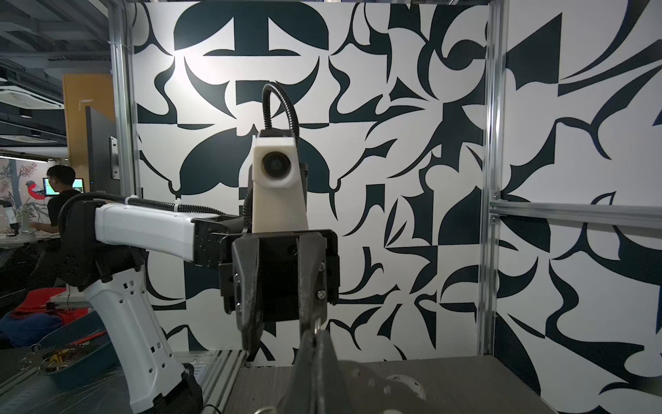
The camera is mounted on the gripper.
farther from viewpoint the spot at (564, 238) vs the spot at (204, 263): The spot at (564, 238)
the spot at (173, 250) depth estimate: 13 in
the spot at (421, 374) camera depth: 23 in
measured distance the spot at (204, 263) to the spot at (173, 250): 2 in
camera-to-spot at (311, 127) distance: 26 in
